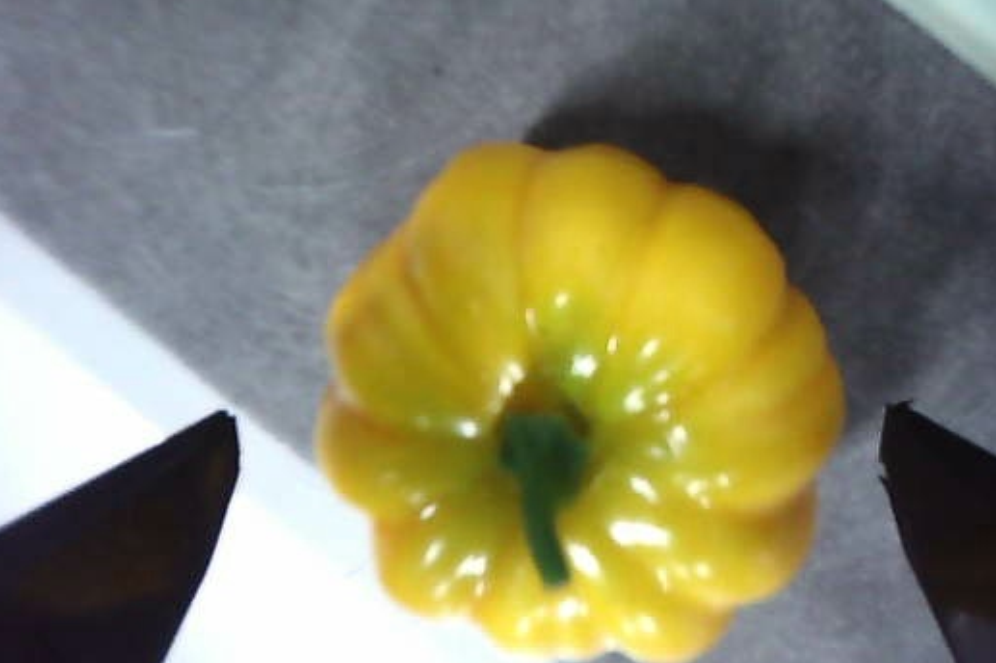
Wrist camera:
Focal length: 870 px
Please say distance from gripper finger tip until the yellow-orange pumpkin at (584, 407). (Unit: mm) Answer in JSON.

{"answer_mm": 7}

